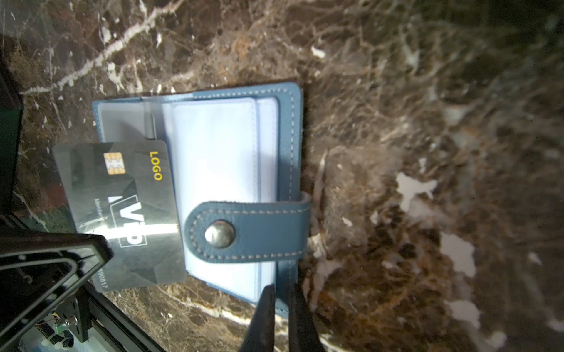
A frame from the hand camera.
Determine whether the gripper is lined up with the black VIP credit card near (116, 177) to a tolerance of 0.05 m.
nope
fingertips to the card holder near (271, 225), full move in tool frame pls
To get to the card holder near (271, 225): 0.002 m to the left, 0.043 m up and 0.006 m back.
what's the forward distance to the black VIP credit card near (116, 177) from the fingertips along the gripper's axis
Around 0.038 m to go.
